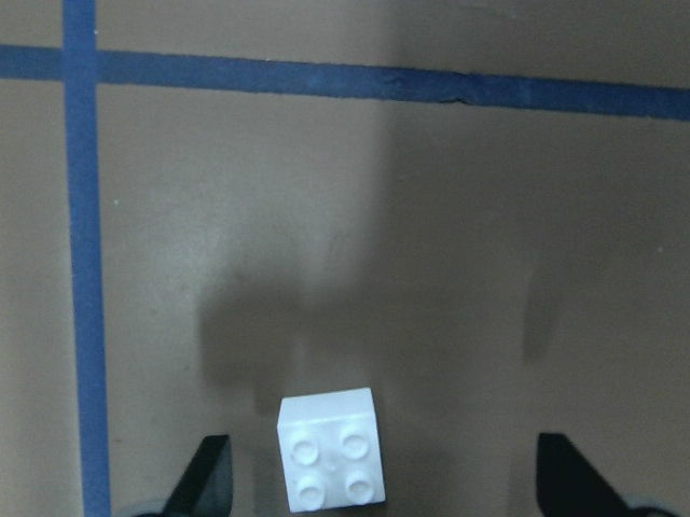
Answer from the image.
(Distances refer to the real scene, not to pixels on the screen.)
[request] What's the as-the-crow-flies distance from the spot at <647, 343> to the spot at <426, 402>? No need to be exact.
[reply] 8 cm
[request] Let me know the depth of the spot at <567, 383>. No need to be exact.
[reply] 18 cm
[request] What distance separates the spot at <298, 495> from the camera? No need to be exact.
[reply] 16 cm
[request] the depth at the spot at <647, 343>? No need to be exact.
[reply] 18 cm
